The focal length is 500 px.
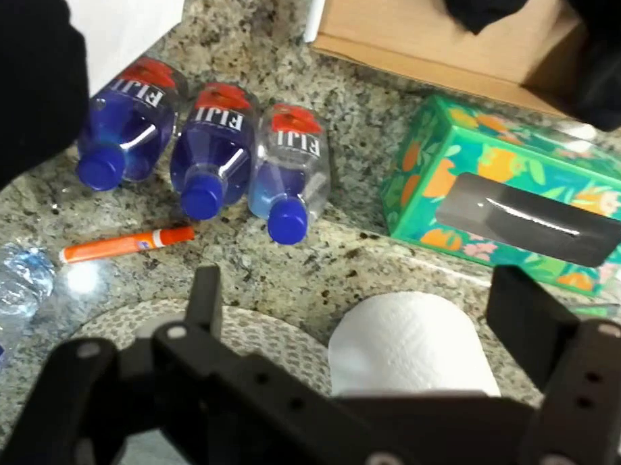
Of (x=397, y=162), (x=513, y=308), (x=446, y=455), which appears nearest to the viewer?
(x=446, y=455)

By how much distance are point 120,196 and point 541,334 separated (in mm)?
373

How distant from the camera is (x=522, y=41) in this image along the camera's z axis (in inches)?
18.37

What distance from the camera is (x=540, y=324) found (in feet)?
0.45

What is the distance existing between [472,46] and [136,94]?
302mm

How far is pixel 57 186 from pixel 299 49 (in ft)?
0.83

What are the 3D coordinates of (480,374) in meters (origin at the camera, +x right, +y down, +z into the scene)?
(0.141, 0.119, 0.429)

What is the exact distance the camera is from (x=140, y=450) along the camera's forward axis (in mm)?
626

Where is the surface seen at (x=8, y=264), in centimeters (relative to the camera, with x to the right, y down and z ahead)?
(-27.9, 3.0, 43.4)

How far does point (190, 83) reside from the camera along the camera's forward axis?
18.95 inches

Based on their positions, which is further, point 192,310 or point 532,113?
point 532,113

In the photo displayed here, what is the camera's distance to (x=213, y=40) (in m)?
0.46

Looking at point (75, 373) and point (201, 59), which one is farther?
point (201, 59)

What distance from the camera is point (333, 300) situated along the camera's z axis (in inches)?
19.55

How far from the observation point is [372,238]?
0.47 m

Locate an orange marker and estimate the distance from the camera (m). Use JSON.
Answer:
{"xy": [128, 244], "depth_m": 0.436}

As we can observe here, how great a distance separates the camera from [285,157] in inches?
16.08

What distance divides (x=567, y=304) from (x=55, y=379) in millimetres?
516
